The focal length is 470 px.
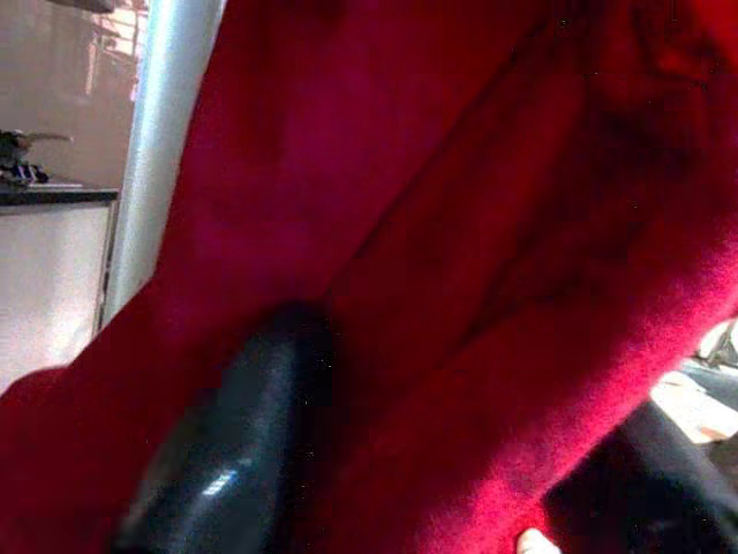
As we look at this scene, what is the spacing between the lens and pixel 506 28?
79 mm

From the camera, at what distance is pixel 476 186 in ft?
0.255

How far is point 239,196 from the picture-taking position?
0.087 m

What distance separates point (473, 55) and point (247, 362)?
0.064 meters

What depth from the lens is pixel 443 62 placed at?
0.080 metres

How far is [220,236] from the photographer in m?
0.088

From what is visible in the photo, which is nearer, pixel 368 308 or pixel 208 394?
pixel 208 394

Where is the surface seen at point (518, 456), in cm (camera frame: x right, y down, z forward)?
(1.8, 2.2, 5.7)

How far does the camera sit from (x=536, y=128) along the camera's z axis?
0.072 metres

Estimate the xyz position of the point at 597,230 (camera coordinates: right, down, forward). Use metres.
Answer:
(0.030, -0.006, 0.062)

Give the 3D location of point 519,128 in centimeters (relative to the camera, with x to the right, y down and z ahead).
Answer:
(2.3, -2.3, 7.4)

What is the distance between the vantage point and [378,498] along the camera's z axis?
61 millimetres

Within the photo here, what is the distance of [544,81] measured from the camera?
74 mm

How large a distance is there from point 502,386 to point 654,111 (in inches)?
1.63

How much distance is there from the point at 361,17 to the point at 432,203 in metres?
0.033

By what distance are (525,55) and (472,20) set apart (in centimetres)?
1.1

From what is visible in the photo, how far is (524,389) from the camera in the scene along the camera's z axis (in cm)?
5.9

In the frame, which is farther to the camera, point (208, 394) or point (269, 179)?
point (269, 179)

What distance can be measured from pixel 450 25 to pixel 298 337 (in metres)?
0.061

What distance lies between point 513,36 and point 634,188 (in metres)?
0.036
